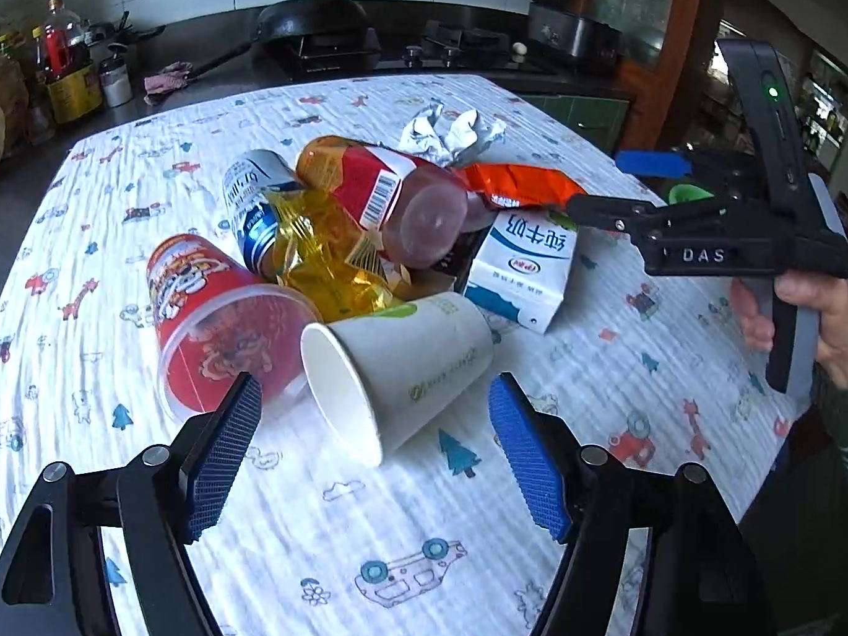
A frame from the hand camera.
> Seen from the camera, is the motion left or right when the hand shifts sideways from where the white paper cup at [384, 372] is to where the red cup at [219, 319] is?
left
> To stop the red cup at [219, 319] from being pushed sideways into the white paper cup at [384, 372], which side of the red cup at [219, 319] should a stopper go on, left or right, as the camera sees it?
right
